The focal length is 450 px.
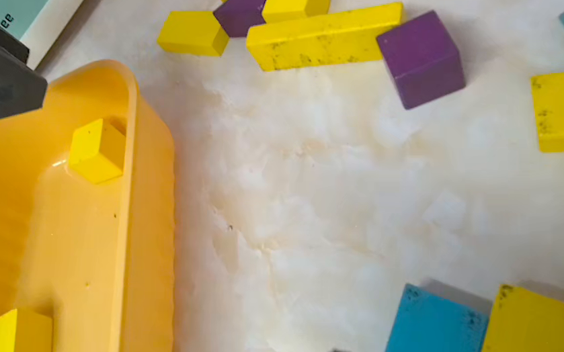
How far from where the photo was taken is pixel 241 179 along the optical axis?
282 mm

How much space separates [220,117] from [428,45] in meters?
0.134

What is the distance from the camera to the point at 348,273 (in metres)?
0.239

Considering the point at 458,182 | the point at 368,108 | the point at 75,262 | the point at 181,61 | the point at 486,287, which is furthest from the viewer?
the point at 181,61

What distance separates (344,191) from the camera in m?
0.256

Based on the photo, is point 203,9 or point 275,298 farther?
point 203,9

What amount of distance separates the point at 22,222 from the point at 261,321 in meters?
0.209

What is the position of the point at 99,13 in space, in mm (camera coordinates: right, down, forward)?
(-187, -157, 424)

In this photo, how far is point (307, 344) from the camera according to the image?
9.13 inches

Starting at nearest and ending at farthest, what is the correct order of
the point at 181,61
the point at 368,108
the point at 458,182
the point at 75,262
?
1. the point at 458,182
2. the point at 368,108
3. the point at 75,262
4. the point at 181,61

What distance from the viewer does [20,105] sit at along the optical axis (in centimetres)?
19.4

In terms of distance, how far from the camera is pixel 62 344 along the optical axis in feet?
0.912

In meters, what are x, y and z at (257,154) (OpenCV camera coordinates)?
(-0.018, -0.014, 0.286)

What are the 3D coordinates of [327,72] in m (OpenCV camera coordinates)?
(0.025, -0.061, 0.290)

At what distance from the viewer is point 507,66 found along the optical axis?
0.826 feet

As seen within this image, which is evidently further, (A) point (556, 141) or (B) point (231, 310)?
(B) point (231, 310)

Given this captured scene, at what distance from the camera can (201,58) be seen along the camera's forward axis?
33.9 centimetres

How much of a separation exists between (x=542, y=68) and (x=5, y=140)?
339mm

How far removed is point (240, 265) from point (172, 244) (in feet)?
0.141

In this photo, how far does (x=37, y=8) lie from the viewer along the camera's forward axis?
390 mm

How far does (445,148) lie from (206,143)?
14.0cm

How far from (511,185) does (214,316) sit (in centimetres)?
15.3
